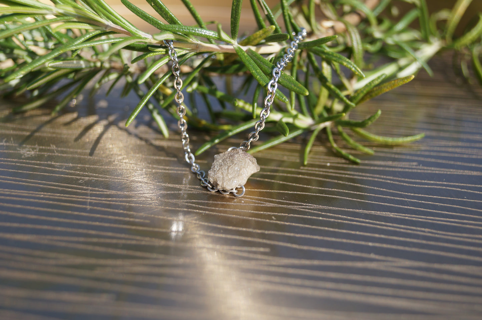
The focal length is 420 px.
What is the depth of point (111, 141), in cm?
11.5
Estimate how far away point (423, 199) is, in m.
0.10
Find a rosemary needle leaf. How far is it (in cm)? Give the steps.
Pixel: (50, 56)
Endpoints: (5, 81), (98, 30)
Apparent size = √((98 − 5)² + (81 − 30)²) = 106 px
Physical size ≈ 2.1 cm
Depth = focal length × physical size ÷ apparent size = 420 × 2.1 ÷ 106 = 8.3 cm
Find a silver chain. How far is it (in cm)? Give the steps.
Pixel: (258, 124)
Endpoints: (185, 160), (303, 30)
Apparent size = √((303 − 185)² + (160 − 30)²) = 176 px
Physical size ≈ 4.2 cm
Depth = focal length × physical size ÷ apparent size = 420 × 4.2 ÷ 176 = 10.0 cm
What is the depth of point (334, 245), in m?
0.09
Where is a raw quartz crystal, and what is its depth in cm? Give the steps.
Pixel: (231, 169)
Endpoints: (208, 179), (255, 159)
Apparent size = √((255 − 208)² + (179 − 159)²) = 51 px
Physical size ≈ 1.2 cm
Depth = focal length × physical size ÷ apparent size = 420 × 1.2 ÷ 51 = 9.9 cm
